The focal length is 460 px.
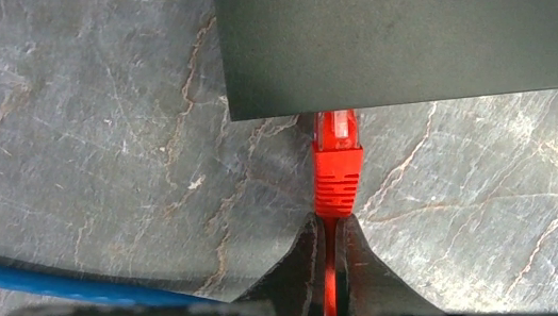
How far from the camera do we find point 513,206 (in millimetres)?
156

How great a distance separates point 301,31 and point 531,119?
8.9 centimetres

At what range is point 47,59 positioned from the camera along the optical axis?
12.9 cm

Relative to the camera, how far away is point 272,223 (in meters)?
0.15

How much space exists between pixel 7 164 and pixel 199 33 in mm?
65

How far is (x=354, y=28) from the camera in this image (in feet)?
0.35

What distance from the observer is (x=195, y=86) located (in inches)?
5.26

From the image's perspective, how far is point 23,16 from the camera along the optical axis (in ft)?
0.41

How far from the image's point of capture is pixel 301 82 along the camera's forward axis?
11.2 centimetres

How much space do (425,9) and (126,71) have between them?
0.08m

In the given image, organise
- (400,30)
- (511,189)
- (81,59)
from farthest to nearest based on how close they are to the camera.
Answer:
1. (511,189)
2. (81,59)
3. (400,30)

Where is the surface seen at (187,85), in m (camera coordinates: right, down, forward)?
(-0.025, -0.020, 0.133)

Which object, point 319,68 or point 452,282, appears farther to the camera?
point 452,282

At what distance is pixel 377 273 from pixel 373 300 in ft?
0.05

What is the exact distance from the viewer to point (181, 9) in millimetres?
126

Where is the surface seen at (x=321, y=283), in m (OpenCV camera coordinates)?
(0.008, 0.024, 0.088)

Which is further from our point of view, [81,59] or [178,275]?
[178,275]

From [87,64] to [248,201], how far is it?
5.9 centimetres

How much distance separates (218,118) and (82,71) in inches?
1.46

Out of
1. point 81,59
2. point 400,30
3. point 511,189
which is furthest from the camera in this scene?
point 511,189

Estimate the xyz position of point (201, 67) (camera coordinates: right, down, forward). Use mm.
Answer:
(-21, -25, 132)

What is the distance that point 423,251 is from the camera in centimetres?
15.9

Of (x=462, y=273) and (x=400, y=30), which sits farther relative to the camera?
(x=462, y=273)
